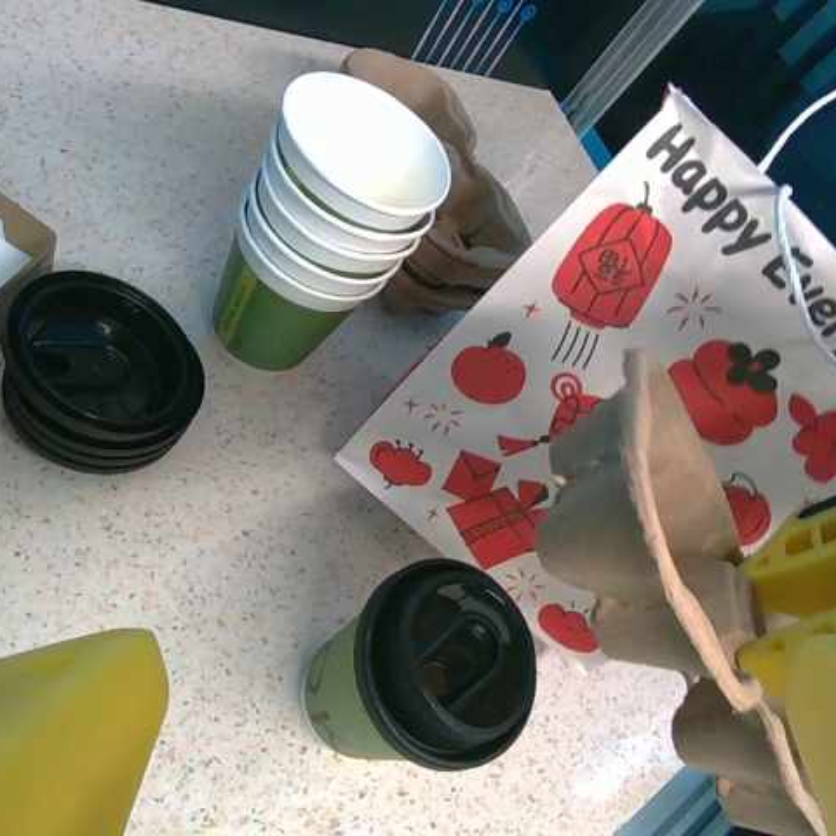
(1) Considering the location of the white gift bag @ (674, 331), what displacement along the camera's left/right, up/down and forward/back would the brown pulp cup carrier @ (648, 523) need to reach it?
(1) right by 4.3 cm, up by 6.2 cm, forward by 11.8 cm (2) left by 4.3 cm, up by 6.2 cm, forward by 11.8 cm (3) right by 4.3 cm, down by 6.2 cm, forward by 11.8 cm (4) left by 4.3 cm, down by 6.2 cm, forward by 11.8 cm
Solution: 1
(2) Horizontally in the photo, is the path from the takeout coffee @ (424, 671) to the brown pulp cup carrier @ (648, 523) to the right or to the left?
(1) left (2) right
Solution: 2
(3) Looking at the brown pulp cup carrier @ (648, 523), would the takeout coffee @ (424, 671) have to come closer to the camera or go farther from it to end up there?
(1) closer (2) farther
Solution: 1
(4) The direction from the brown pulp cup carrier @ (648, 523) to the takeout coffee @ (424, 671) in the image: down or up?
(1) down (2) up
Solution: 1
